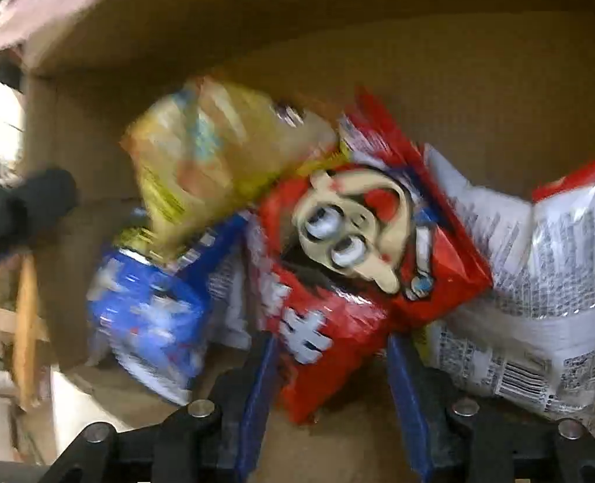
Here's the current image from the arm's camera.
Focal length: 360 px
The spot at pixel (340,115) is how far from the camera? Report lengths in centimetres. Reply in plain English.
Answer: 16.0 centimetres, roughly.
Out of the spot at pixel (470,202) and the spot at pixel (86,165), which is closer in? Reply in plain English.
Answer: It's the spot at pixel (470,202).
Camera-to-spot at pixel (302,89) range? Report lengths in centimetres. Reply in plain English.
Answer: It's roughly 17.0 centimetres from the lens.
What is the distance between the camera and the spot at pixel (356,469)? Report lengths in centimetres. Reply in plain English.
Answer: About 10.8 centimetres from the camera.
How far back from the lens is the spot at pixel (566,129)? Report lengths in centimetres. Reply in plain English.
Answer: It's 11.2 centimetres away.
Compute the depth of the spot at pixel (515,104) in camera coordinates. Report lengths in centimetres. Reply in plain English.
Answer: Its depth is about 12.2 centimetres.
